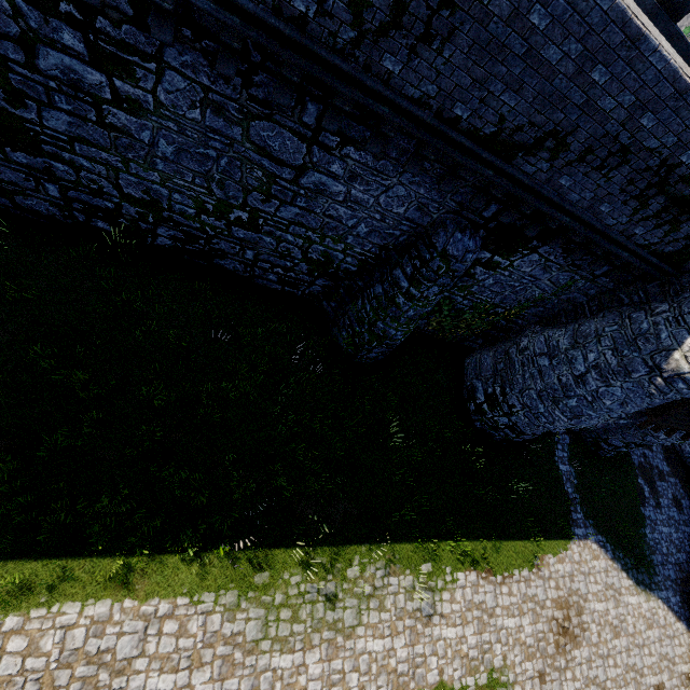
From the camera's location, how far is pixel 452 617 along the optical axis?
11258mm

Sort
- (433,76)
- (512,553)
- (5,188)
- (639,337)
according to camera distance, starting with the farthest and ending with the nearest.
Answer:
(512,553), (639,337), (5,188), (433,76)

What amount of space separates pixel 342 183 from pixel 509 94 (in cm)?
376

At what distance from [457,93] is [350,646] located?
1332 centimetres

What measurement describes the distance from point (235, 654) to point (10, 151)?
12.8m

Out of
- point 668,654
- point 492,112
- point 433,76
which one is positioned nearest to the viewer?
point 433,76

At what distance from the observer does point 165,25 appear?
5445 millimetres

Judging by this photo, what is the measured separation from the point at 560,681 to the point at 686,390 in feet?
36.7

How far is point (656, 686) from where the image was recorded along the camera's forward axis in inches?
569

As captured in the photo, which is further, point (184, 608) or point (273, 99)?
point (184, 608)

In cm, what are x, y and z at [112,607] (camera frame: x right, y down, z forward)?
(-517, 584, 768)

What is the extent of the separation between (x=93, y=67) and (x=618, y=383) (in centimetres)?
1510

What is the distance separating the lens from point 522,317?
13.9 m

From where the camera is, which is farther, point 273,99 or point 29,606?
point 29,606

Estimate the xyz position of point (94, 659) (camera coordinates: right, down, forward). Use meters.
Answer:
(-5.25, 6.58, 7.23)

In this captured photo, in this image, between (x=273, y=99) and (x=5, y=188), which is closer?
(x=273, y=99)

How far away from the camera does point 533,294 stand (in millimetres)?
12391

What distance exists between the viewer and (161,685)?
24.8ft

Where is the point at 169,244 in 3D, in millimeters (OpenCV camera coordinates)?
(-5348, -3077, 10531)

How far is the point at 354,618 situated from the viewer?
9898 millimetres

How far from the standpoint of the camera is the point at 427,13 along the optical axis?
4.92 metres

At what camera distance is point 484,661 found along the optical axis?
11.2 m

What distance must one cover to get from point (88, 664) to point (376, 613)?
710 centimetres
